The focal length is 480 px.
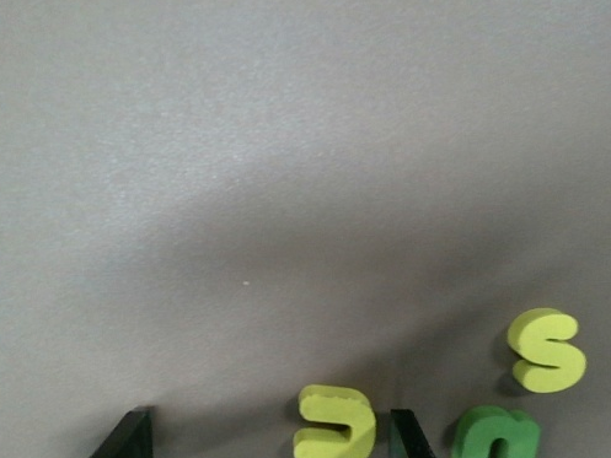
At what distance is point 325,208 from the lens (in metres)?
0.145

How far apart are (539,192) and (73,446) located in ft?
0.546

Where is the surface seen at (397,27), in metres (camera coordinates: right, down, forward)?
(0.027, -0.059, 0.143)

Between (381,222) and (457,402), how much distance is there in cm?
6.3

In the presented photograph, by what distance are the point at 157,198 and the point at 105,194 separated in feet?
0.052

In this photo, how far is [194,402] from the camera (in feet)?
0.483

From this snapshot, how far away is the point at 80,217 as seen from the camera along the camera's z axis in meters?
0.142

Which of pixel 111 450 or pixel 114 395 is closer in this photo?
pixel 111 450

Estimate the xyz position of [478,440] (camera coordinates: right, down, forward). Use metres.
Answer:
(0.054, 0.066, 0.145)

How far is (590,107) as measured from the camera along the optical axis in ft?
0.481

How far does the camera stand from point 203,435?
0.486ft

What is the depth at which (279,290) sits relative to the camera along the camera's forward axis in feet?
0.479

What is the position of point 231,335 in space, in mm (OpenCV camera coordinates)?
(-23, 33, 146)

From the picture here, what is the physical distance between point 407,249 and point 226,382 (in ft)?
0.229

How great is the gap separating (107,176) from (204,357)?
6.3 centimetres

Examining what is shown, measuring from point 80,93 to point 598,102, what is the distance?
156 mm

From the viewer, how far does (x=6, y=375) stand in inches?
5.68

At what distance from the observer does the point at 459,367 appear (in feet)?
0.493

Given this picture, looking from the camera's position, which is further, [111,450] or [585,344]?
[585,344]

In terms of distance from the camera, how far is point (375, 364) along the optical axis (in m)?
0.149
